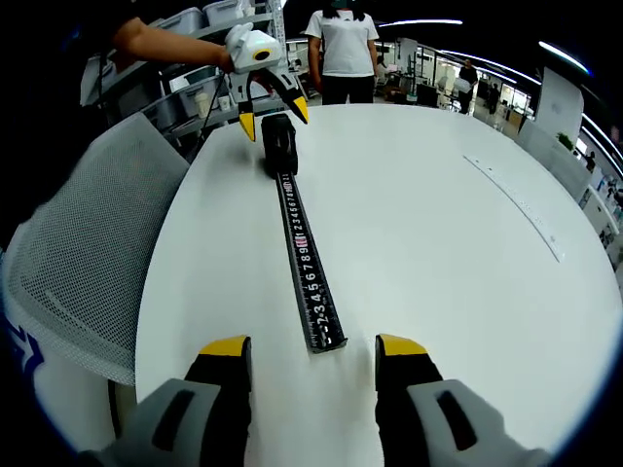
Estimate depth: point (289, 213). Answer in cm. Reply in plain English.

From where the picture was taken, point (289, 213) is about 22.5 cm away.

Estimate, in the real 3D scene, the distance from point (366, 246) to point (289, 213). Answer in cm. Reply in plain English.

Straight-line distance, point (366, 246) to point (289, 213): 9.0 cm.

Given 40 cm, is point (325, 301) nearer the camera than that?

yes

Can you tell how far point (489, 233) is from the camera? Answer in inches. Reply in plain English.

The distance from the camera to point (489, 233) is 7.9 in.

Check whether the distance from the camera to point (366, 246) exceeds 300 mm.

no

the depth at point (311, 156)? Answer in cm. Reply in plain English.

The camera sees point (311, 156) at a depth of 33.3 cm.

